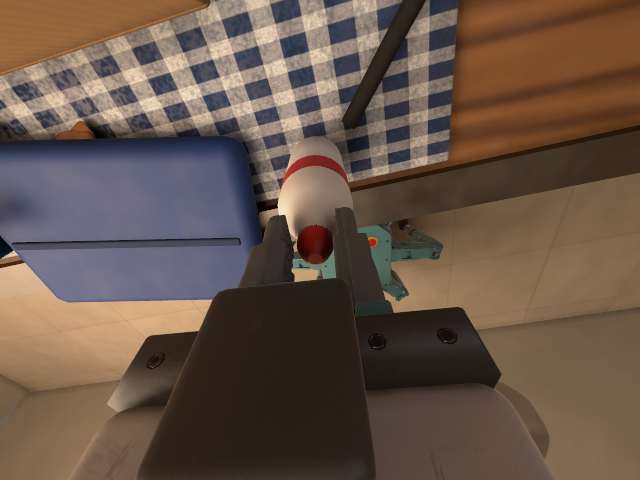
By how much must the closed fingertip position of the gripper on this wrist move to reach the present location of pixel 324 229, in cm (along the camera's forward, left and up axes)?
(-1.1, -0.7, 0.0)

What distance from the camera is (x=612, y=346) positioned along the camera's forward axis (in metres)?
1.449

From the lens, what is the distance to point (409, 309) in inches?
61.95

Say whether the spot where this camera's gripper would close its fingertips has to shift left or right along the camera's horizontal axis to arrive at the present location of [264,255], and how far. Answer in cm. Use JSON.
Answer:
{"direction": "left", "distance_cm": 2.2}

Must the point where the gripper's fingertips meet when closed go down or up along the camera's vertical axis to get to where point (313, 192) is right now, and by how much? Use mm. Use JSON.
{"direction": "up", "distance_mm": 24}

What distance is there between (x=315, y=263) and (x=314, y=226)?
0.071 feet

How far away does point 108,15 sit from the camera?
160 mm

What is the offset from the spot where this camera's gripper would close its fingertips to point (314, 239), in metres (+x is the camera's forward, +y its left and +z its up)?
(-0.018, -0.001, -0.006)

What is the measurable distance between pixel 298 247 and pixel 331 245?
0.019m

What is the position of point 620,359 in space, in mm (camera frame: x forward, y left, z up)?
(1391, -1662, -661)

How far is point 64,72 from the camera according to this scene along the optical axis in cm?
22.1

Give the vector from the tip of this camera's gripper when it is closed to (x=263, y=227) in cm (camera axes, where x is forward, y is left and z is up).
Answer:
(15.4, 6.6, 0.9)

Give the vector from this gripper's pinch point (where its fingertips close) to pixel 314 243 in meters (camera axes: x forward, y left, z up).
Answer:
(-0.020, -0.001, -0.008)

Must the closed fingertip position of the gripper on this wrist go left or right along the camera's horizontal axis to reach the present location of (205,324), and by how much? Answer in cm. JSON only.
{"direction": "left", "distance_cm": 1.9}

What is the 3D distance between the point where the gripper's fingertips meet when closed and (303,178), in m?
0.038

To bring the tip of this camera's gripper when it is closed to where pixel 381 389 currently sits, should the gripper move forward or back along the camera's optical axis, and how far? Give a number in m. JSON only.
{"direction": "back", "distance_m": 0.099}

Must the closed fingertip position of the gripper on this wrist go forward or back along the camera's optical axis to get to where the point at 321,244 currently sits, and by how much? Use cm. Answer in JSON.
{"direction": "back", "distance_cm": 1.9}

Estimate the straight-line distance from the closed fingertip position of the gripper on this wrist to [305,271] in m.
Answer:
1.237

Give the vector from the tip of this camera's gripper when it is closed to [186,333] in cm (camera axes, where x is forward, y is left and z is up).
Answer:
(-8.2, 3.6, -3.4)

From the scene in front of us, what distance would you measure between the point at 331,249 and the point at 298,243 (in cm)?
1.9
